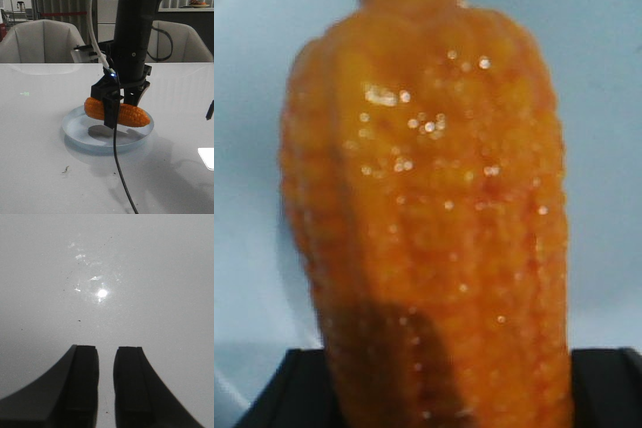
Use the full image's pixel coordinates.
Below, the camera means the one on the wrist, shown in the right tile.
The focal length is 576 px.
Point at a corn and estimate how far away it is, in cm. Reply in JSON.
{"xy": [430, 206], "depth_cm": 7.6}
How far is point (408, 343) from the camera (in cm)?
8.2
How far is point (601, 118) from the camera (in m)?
0.14
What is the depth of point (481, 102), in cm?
7.6
